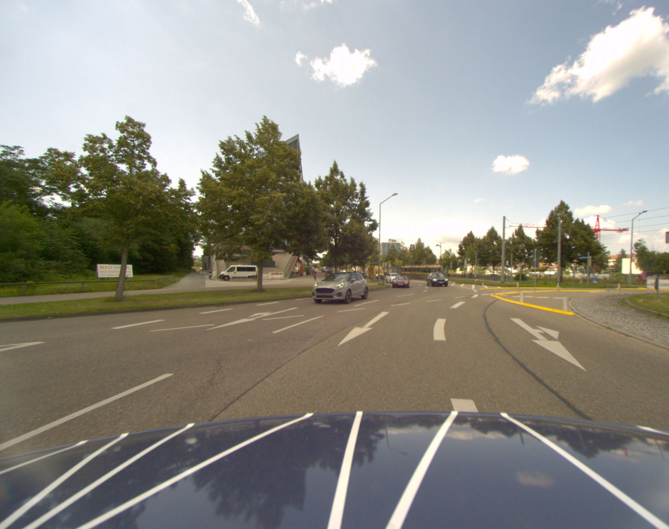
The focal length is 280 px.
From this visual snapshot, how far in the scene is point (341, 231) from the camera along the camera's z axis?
87.8 feet

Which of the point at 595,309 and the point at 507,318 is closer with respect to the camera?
the point at 507,318

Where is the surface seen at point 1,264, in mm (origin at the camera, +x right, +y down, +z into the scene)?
(-23225, 75, 22097)

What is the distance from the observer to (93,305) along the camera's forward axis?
14.3 meters

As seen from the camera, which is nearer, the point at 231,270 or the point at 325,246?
the point at 325,246

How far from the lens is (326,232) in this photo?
79.5ft

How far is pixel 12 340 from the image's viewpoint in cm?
766

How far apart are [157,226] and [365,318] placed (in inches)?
469

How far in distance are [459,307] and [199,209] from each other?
16.9 m

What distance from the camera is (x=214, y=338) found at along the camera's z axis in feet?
24.0

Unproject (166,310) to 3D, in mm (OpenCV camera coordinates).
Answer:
(-6757, 1905, 12111)

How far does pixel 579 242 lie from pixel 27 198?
7703 centimetres

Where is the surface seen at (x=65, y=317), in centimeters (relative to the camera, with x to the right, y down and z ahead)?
(-910, 183, 1050)

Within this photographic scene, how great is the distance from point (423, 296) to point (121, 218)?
1726 centimetres

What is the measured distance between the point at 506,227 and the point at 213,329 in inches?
1410

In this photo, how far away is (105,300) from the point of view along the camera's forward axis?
1608cm

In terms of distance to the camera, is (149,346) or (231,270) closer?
(149,346)

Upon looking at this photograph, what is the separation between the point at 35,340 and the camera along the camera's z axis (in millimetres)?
7582

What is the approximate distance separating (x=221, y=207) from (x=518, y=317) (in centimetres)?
1886

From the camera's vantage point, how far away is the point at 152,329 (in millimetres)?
8801

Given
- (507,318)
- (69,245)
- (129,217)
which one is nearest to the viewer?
(507,318)

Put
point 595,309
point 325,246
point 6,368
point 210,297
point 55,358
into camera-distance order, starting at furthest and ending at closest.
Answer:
1. point 325,246
2. point 210,297
3. point 595,309
4. point 55,358
5. point 6,368

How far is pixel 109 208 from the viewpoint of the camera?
47.8 ft
